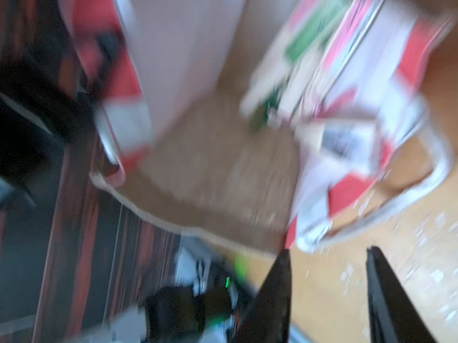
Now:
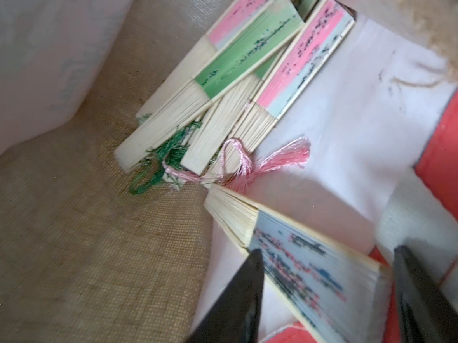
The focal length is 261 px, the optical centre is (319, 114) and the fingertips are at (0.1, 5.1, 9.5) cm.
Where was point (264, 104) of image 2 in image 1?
[327, 65]
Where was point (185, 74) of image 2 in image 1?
[275, 52]
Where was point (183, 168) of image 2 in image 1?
[278, 115]
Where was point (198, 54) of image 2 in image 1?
[281, 38]
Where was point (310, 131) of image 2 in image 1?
[357, 79]
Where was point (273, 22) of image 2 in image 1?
[329, 7]
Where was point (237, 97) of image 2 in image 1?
[309, 64]
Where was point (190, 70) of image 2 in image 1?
[277, 49]
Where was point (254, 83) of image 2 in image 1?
[319, 52]
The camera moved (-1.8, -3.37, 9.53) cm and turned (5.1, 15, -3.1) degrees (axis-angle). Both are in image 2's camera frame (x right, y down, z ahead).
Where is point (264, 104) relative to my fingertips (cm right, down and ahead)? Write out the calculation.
Same point in image 1: (327, 65)
Lens distortion: small, but non-square pixels can throw off triangulation
Depth by eye ≈ 22.2 cm
Right of the camera = (x - centre x) × depth / focal length = (264 - 319) × 22.2 / 261 = -4.7 cm
Down from the camera = (y - centre y) × depth / focal length = (104 - 114) × 22.2 / 261 = -0.9 cm
Offset = (right, down, depth) - fingertips = (-4.7, -0.9, 22.2) - (0.1, 5.1, 9.5) = (-4.8, -6.0, 12.7) cm
Would the fingertips close on that exact spot? no
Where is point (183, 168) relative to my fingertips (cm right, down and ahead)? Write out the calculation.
Same point in image 1: (278, 115)
Lens distortion: small, but non-square pixels can throw off triangulation
Depth by eye ≈ 25.3 cm
Right of the camera ≈ -13.2 cm
Down from the camera ≈ 4.9 cm
Offset = (right, down, depth) - fingertips = (-13.2, 4.9, 25.3) - (0.1, 5.1, 9.5) = (-13.3, -0.2, 15.8) cm
Would the fingertips close on that exact spot? no
